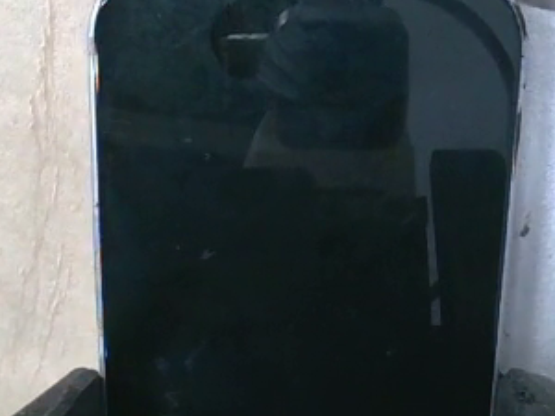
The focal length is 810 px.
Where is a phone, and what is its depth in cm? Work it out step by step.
Location: (309, 87)
Edges: (103, 346), (495, 352)
Apparent size = sqrt((495 - 103)^2 + (352 - 346)^2) = 392 px
Real size ≈ 6.9 cm
Depth = focal length * real size / apparent size = 810 * 6.9 / 392 = 14.3 cm
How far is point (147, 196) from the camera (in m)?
0.136
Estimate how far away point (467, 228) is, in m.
0.136
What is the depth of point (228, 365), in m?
0.142
